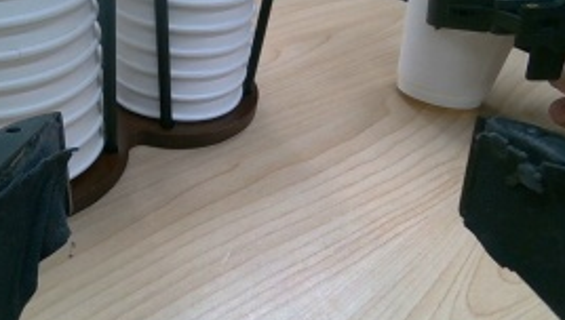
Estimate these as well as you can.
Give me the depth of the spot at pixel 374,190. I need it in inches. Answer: 10.4
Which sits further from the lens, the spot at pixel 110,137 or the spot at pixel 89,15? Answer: spot at pixel 110,137
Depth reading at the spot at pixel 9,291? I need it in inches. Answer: 2.8
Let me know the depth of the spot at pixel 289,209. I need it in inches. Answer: 9.5
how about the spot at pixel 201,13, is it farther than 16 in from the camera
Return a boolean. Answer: False
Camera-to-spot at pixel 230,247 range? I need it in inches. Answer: 8.5
